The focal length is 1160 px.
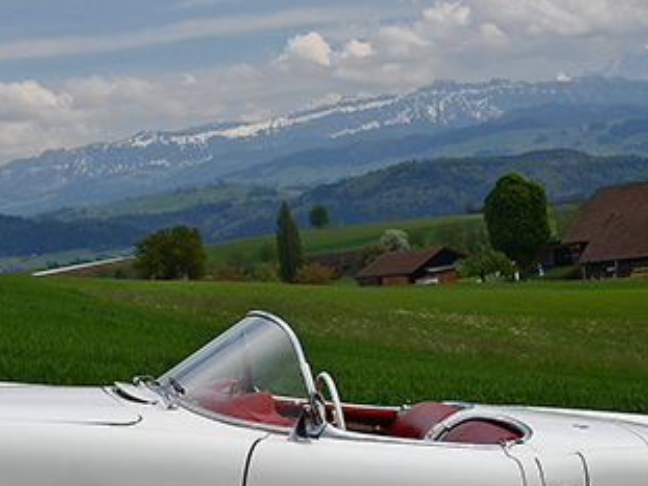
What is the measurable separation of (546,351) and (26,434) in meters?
32.9

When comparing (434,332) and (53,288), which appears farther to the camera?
(53,288)

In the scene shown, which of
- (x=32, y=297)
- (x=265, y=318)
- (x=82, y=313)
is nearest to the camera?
(x=265, y=318)

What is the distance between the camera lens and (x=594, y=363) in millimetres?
33535

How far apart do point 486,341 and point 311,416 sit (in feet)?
108

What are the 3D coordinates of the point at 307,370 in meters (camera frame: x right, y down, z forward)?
(-0.07, 0.56, 5.03)

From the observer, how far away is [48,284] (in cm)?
5091

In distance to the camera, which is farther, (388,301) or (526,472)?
(388,301)

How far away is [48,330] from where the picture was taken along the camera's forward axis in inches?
984

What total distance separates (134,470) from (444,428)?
161cm

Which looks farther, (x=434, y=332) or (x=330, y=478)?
(x=434, y=332)

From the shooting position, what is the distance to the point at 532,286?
2984 inches

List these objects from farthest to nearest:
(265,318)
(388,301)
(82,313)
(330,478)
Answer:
(388,301) > (82,313) > (265,318) > (330,478)

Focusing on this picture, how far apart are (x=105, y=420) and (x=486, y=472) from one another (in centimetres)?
155

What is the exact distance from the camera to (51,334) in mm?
23655

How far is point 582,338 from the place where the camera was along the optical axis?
40.5 m

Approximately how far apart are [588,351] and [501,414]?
32.0m

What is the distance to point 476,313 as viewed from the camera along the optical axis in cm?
5027

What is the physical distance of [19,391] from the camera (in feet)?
17.9

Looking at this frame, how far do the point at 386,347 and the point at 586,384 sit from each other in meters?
12.6

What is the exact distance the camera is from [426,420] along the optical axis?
5.76 metres

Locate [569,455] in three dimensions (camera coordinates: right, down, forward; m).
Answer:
(1.02, 0.88, 4.77)

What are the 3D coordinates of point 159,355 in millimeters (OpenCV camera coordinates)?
(-3012, 2069, 21183)
